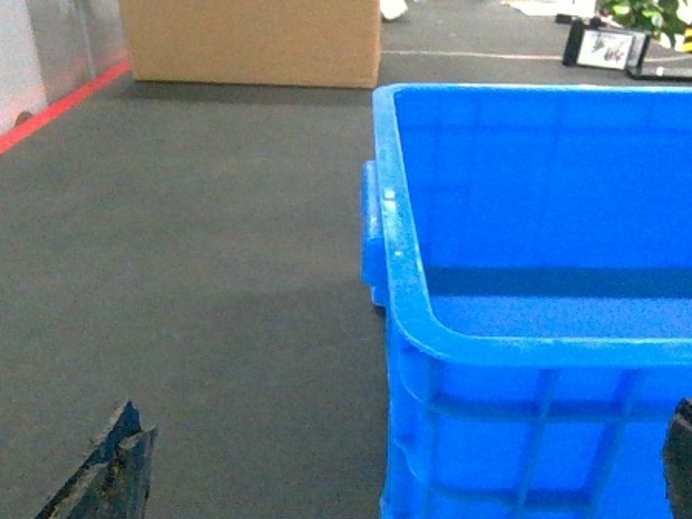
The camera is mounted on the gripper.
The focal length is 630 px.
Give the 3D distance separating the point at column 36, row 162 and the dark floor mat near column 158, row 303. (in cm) 40.6cm
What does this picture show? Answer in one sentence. An empty blue plastic bin sits on a dark grey surface, with a cardboard box and some green leaves in the background and gripper fingers at the lower edges.
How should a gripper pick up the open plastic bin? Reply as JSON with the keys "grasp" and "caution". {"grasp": "Pinch the rim with one finger inside the bin and one outside", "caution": "Lift slowly and keep it level, as holding one side may make it tip"}
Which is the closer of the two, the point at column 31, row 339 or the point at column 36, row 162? the point at column 31, row 339
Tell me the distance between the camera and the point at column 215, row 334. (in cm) 48.1cm
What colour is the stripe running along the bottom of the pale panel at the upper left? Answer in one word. Red
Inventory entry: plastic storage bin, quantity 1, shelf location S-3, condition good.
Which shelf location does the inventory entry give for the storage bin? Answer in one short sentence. The shelf location is S-3.
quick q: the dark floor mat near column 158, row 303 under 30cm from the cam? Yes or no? no
